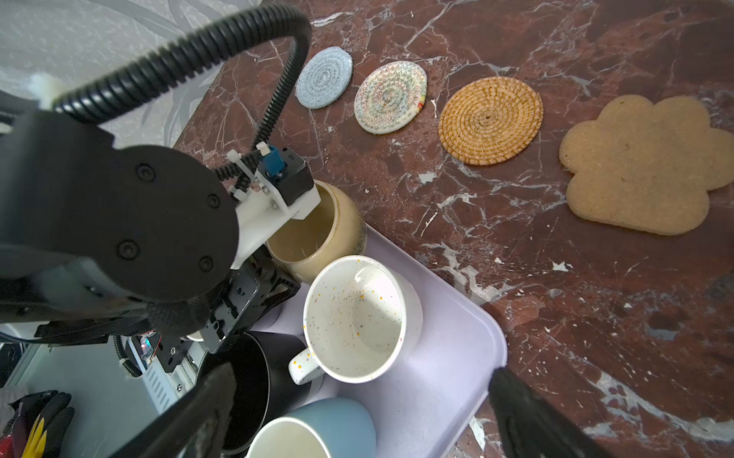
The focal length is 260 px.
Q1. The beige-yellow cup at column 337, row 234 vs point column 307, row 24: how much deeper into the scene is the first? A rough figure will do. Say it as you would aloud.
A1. Thirteen centimetres

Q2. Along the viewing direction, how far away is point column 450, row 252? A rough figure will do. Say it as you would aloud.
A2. Twenty-eight centimetres

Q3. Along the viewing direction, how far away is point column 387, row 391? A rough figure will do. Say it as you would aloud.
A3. Twenty-seven centimetres

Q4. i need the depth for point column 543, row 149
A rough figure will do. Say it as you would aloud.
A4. Twenty-seven centimetres

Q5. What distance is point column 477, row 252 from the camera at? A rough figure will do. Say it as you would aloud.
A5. Twenty-seven centimetres

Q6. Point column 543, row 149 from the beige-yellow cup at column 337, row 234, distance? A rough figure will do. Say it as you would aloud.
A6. Twenty-three centimetres

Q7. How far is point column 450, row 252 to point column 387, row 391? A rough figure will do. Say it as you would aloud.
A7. Fifteen centimetres

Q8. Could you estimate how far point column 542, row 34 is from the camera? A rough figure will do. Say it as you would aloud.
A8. Thirty centimetres

